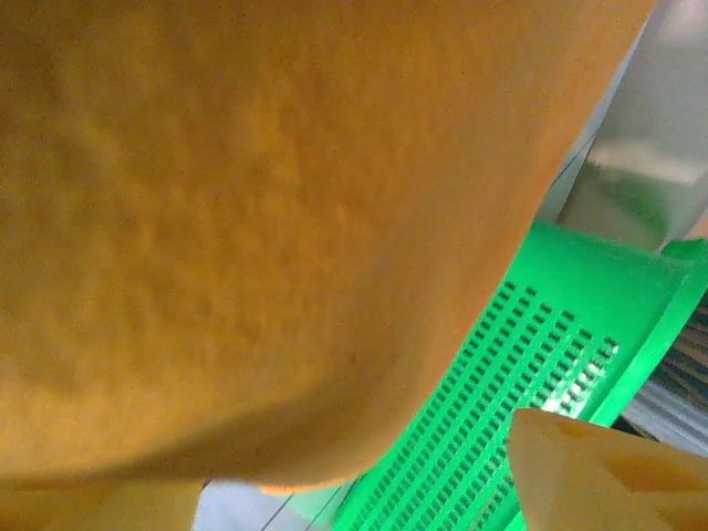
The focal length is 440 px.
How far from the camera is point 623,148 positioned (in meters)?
0.351

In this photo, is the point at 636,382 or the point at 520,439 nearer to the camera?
the point at 520,439

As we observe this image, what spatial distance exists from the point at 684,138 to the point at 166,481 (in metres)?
0.390

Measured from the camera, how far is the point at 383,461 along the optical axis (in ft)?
1.025

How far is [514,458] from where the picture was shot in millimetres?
92

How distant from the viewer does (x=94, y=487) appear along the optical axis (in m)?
0.061

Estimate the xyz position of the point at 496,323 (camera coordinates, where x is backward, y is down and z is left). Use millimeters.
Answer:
(-262, 33, -86)

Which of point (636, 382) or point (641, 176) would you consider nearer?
point (636, 382)

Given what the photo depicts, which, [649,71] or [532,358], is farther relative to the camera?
[649,71]

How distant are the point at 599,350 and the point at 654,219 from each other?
0.757 feet

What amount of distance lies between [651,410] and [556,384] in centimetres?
44.1

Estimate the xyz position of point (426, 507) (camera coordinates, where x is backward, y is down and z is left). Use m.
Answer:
(-0.278, 0.153, -0.048)

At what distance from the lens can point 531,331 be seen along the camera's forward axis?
24.7 cm

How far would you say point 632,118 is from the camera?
32.9 cm

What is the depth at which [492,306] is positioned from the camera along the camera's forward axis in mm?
266

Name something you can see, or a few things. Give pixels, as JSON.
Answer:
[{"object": "orange cloth", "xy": [277, 221]}]

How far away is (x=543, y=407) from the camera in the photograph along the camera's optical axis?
0.767 ft

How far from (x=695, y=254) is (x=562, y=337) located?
9.1 cm
